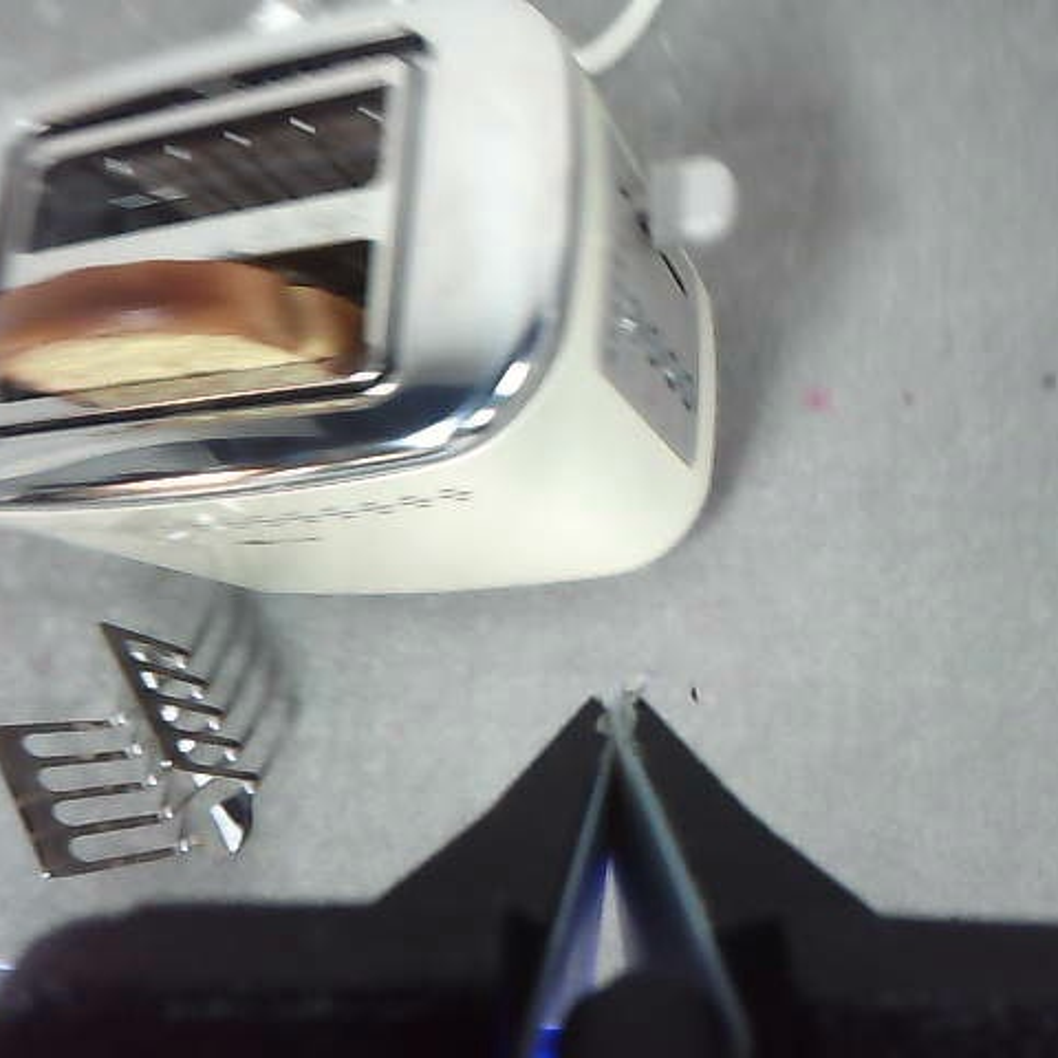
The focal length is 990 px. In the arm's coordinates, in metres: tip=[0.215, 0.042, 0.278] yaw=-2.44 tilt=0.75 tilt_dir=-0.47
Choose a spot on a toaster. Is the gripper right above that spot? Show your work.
Toaster: pixel (422, 159)
Spot straight below the gripper: (865, 804)
Error right in the picture ≈ -0.090 m
Error up in the picture ≈ 0.166 m
Picture right, in the arm's axes = (cos(yaw), sin(yaw)) = (cos(-2.44), sin(-2.44)) = (-0.764, -0.645)
Picture up, in the arm's axes = (-sin(yaw), cos(yaw)) = (0.645, -0.764)
Move = error right × picture right + error up × picture up = -0.090 × (-0.764, -0.645) + 0.166 × (0.645, -0.764) = (0.176, -0.069) m
Target = tip + move = (0.215, 0.042) + (0.176, -0.069) = (0.391, -0.027) m
Distance to move = √(0.176² + (-0.069)²) = 0.189 m
Lined up (within 0.02 m)? 0.189 ≥ 0.02, so no
